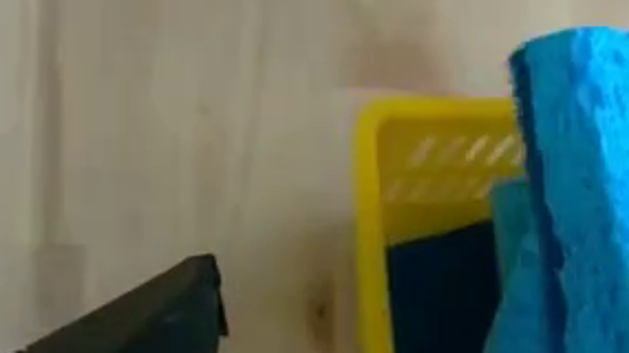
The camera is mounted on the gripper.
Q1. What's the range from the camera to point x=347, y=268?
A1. 202 mm

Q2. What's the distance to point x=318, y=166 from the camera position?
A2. 208 mm

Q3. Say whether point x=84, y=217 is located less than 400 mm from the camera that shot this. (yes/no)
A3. yes

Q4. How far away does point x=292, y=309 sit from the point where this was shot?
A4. 197 mm

